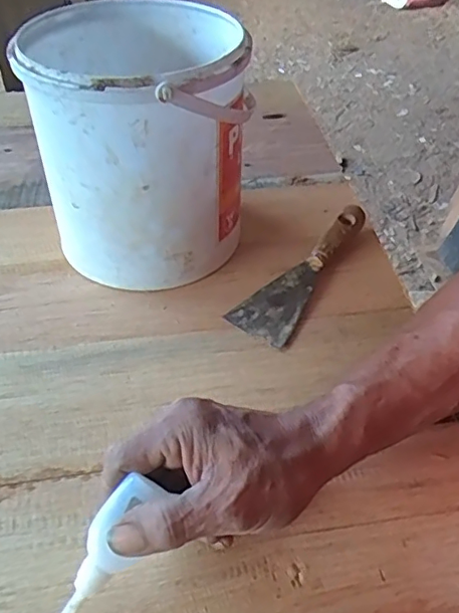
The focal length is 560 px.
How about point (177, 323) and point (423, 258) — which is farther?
point (423, 258)

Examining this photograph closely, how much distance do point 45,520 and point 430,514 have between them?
0.24 m

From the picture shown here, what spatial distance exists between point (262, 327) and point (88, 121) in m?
0.21

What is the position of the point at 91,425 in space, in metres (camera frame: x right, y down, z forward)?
(-0.098, 0.085, 0.407)

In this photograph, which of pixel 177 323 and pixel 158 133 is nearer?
pixel 158 133

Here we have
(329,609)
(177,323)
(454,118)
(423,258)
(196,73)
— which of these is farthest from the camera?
(454,118)

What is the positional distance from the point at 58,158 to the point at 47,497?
24.2 centimetres

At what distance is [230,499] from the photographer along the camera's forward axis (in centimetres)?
29.5

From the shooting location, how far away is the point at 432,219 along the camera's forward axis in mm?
1987

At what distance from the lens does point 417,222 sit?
197.6 centimetres

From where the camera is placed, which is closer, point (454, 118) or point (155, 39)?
point (155, 39)

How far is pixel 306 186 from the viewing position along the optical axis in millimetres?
625

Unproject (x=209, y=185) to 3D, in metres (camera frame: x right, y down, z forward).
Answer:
(-0.016, -0.099, 0.453)

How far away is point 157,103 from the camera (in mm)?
374

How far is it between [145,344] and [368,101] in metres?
2.60

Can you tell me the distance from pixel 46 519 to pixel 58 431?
0.203 ft

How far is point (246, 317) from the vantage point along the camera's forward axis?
0.48 metres

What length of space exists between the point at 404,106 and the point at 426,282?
51.46 inches

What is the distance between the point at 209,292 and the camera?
49.9 centimetres

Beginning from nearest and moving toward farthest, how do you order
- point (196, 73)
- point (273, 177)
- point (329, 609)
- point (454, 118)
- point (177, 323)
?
point (329, 609) → point (196, 73) → point (177, 323) → point (273, 177) → point (454, 118)

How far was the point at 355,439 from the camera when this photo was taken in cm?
33.3

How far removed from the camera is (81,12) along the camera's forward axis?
1.580 ft

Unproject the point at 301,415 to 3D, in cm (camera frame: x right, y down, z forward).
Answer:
(4.3, 6.5, 34.0)
